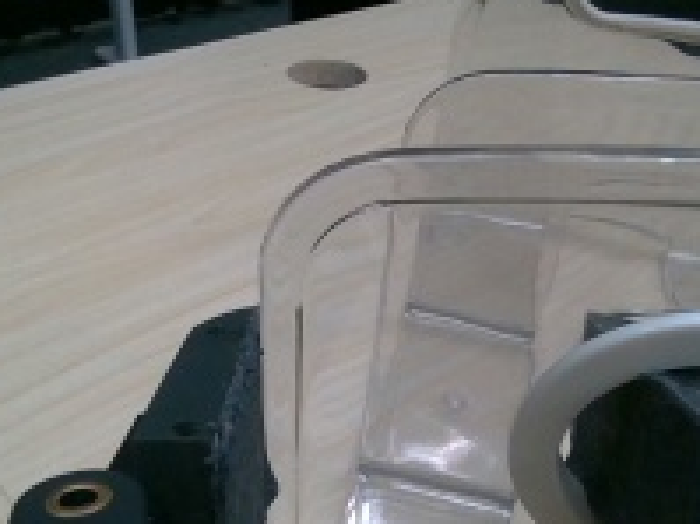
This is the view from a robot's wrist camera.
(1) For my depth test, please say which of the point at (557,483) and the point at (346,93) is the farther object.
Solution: The point at (346,93)
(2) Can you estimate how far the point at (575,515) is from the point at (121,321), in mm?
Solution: Around 214 mm
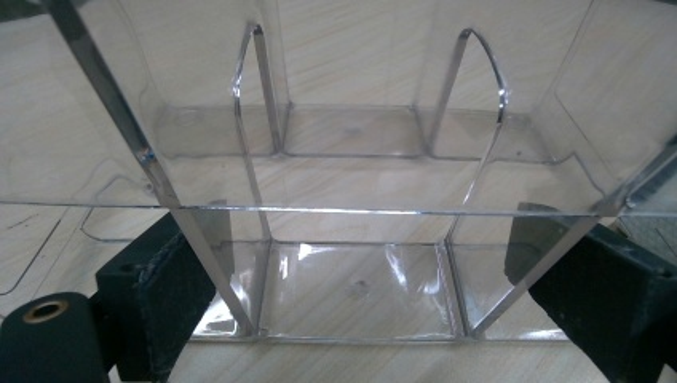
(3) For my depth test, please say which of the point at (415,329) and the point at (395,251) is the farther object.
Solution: The point at (395,251)
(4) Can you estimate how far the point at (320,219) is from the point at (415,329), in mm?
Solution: Around 65 mm
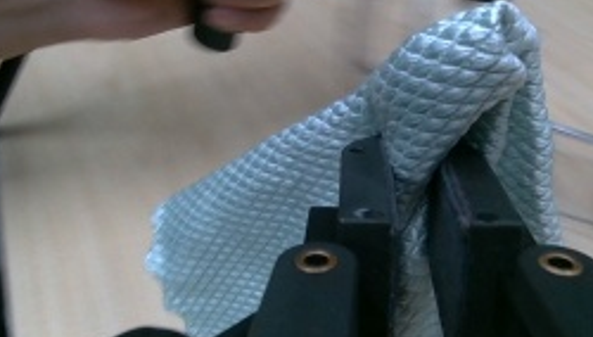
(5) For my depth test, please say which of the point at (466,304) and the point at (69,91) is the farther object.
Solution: The point at (69,91)
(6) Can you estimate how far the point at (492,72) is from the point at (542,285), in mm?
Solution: Around 37 mm
